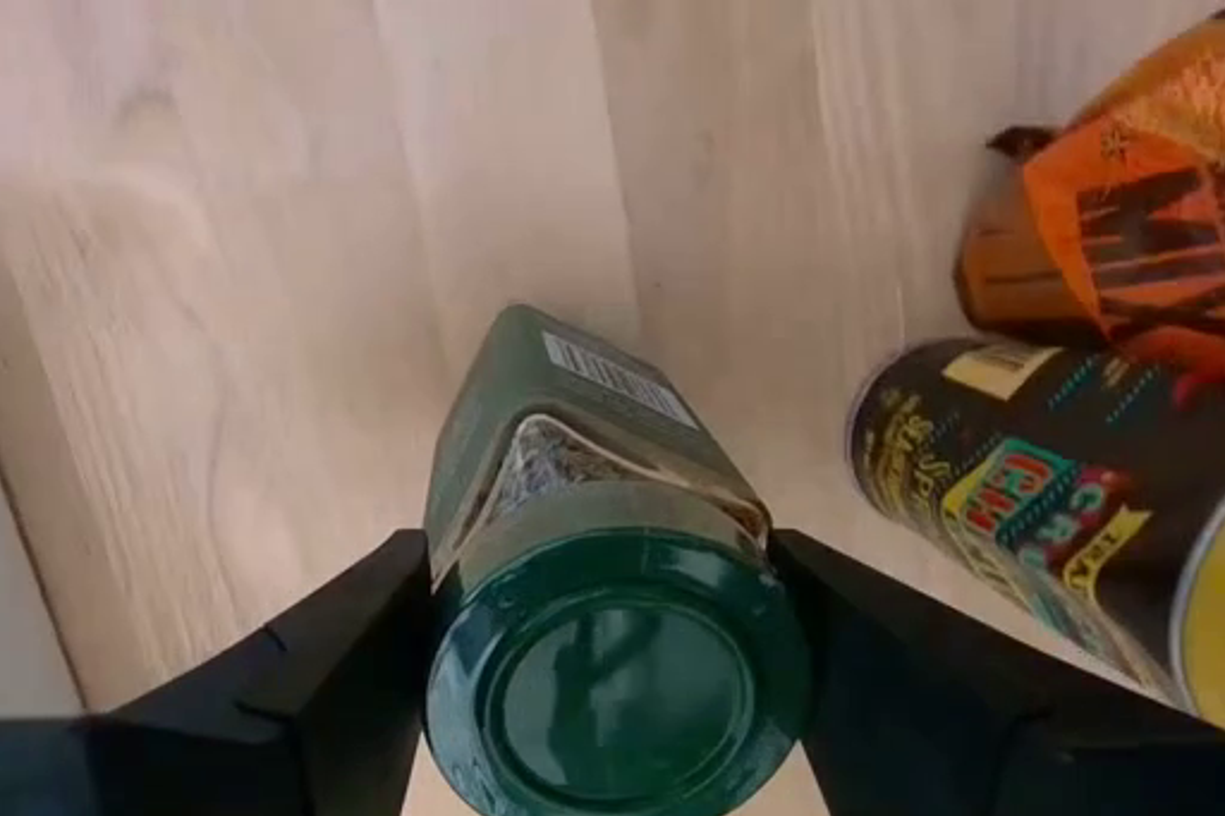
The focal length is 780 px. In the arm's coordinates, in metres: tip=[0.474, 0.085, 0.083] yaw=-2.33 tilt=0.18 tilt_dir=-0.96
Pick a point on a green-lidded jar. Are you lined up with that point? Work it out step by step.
Green-lidded jar: at (618, 692)
Going straight down, the gripper lands at: (604, 574)
Gap right in the image: about -0.002 m
Gap up in the image: about -0.005 m
Image right, in the arm's axes = (cos(yaw), sin(yaw)) = (cos(-2.33), sin(-2.33)) = (-0.688, -0.725)
Image up, in the arm's axes = (-sin(yaw), cos(yaw)) = (0.725, -0.688)
Move = gap right * image right + gap up * image up = -0.002 * (-0.688, -0.725) + (-0.005) * (0.725, -0.688) = (-0.002, 0.005) m
New position = tip + move = (0.474, 0.085) + (-0.002, 0.005) = (0.472, 0.090) m
Length of the move = sqrt((-0.002)^2 + 0.005^2) = 0.005 m
Lined up (within 0.02 m)? 0.005 < 0.02, so yes
